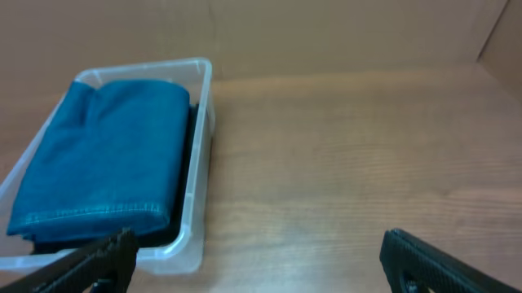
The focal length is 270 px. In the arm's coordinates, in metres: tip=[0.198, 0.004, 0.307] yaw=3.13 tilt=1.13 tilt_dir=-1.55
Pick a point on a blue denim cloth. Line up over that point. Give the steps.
Blue denim cloth: at (99, 186)
Spot straight below the gripper: below the image
Error right in the image: about -0.228 m
Error up in the image: about 0.148 m
Image right, in the arm's axes = (cos(yaw), sin(yaw)) = (cos(3.13), sin(3.13)) = (-1.000, 0.012)
Image up, in the arm's axes = (-sin(yaw), cos(yaw)) = (-0.012, -1.000)
Move = error right * image right + error up * image up = -0.228 * (-1.000, 0.012) + 0.148 * (-0.012, -1.000) = (0.226, -0.151) m
Goal = tip + move = (0.198, 0.004) + (0.226, -0.151) = (0.424, -0.147) m
Length of the move = sqrt(0.226^2 + (-0.151)^2) = 0.272 m
Already lined up (within 0.02 m)? 0.272 >= 0.02, so no
